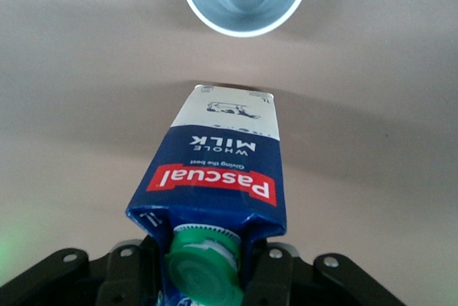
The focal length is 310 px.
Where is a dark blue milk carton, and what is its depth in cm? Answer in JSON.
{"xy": [208, 197], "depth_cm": 11.8}
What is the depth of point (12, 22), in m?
0.314
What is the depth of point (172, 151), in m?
0.151
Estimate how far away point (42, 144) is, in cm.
37.1
